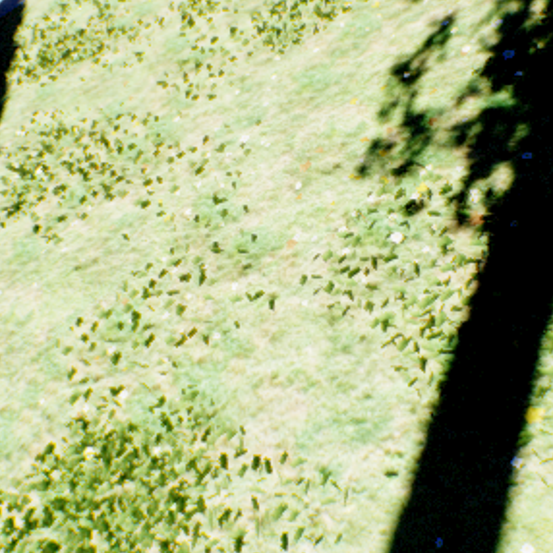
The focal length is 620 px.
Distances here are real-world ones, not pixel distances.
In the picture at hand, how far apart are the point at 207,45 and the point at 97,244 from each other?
3.47 meters

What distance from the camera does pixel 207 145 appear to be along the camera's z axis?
23.1 ft

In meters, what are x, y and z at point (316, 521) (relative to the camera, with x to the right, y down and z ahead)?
(0.26, 1.50, 3.96)

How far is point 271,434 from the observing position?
4471mm

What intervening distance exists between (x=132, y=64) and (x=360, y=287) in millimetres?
6307

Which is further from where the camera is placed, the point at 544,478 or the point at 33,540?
the point at 33,540

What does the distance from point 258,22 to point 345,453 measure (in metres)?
6.22

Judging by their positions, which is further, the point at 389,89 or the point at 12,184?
the point at 12,184

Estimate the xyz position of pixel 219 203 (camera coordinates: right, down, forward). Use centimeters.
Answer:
(-57, -77, 631)

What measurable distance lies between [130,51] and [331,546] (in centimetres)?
832

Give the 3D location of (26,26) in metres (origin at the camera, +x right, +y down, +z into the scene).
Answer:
(-5.27, -5.34, 12.96)

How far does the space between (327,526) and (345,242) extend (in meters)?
2.19

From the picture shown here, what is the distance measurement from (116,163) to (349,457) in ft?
17.0

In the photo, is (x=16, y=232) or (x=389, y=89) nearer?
(x=389, y=89)

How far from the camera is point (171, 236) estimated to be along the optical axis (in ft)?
20.9

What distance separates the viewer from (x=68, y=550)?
4.72 m

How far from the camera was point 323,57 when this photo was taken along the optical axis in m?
6.98

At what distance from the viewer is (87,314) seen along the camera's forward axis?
6292mm

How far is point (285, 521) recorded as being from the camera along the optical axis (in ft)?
13.3

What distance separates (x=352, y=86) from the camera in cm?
639

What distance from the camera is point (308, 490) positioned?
4099 mm

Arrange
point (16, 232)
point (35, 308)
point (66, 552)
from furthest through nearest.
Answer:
point (16, 232)
point (35, 308)
point (66, 552)

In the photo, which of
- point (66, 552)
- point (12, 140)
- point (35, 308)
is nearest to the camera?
point (66, 552)
